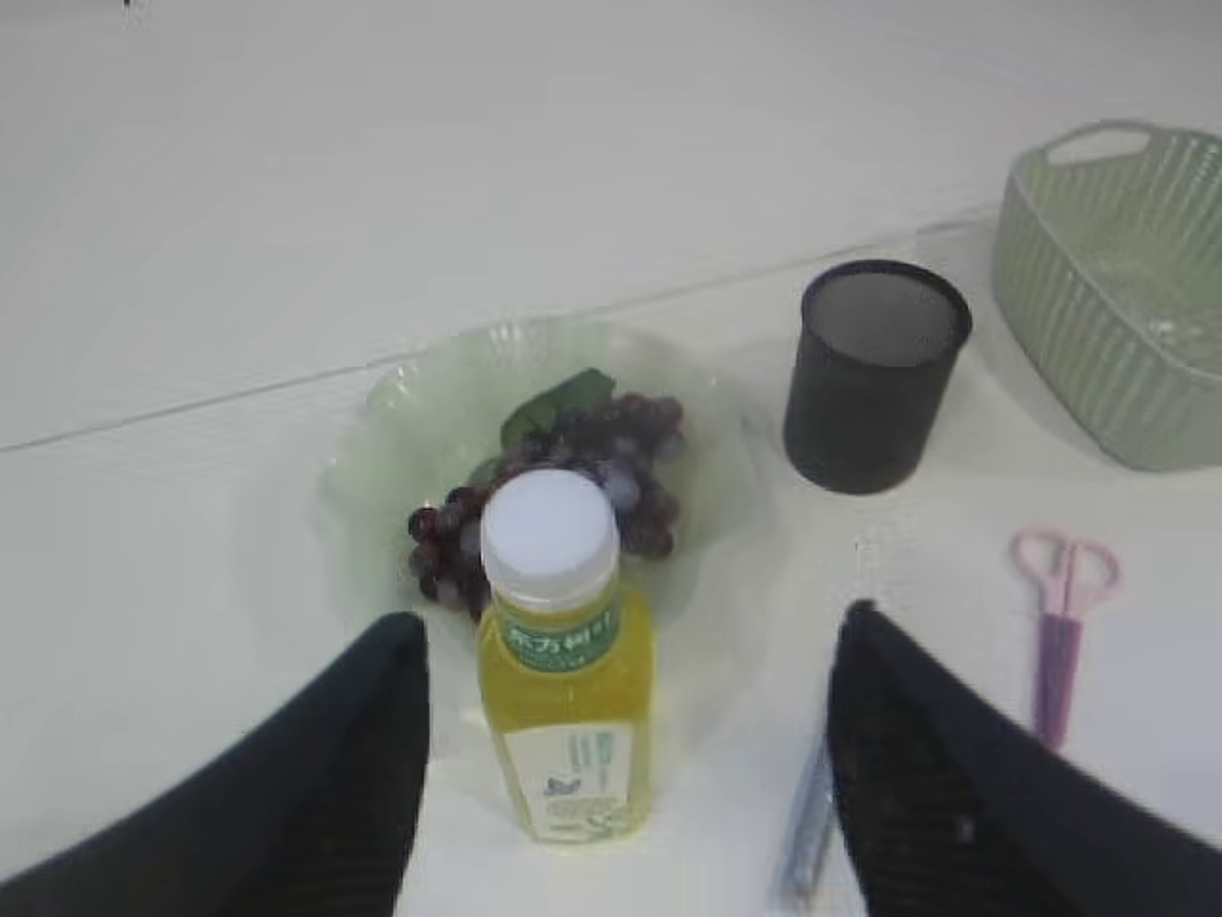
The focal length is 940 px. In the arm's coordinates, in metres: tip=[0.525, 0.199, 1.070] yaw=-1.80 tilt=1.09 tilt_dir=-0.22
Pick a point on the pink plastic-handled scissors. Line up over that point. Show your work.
Pink plastic-handled scissors: at (1075, 574)
Going straight down, the gripper lands: below the picture
Offset right in the picture ~ 0.229 m
Offset up in the picture ~ 0.212 m
Picture right, in the arm's axes = (cos(yaw), sin(yaw)) = (cos(-1.80), sin(-1.80)) = (-0.227, -0.974)
Picture up, in the arm's axes = (-sin(yaw), cos(yaw)) = (0.974, -0.227)
Move = offset right * picture right + offset up * picture up = 0.229 * (-0.227, -0.974) + 0.212 * (0.974, -0.227) = (0.155, -0.271) m
Goal = tip + move = (0.525, 0.199) + (0.155, -0.271) = (0.680, -0.072) m
Distance to move = sqrt(0.155**2 + (-0.271)**2) = 0.312 m
Already lined up (within 0.02 m)? 0.312 >= 0.02, so no
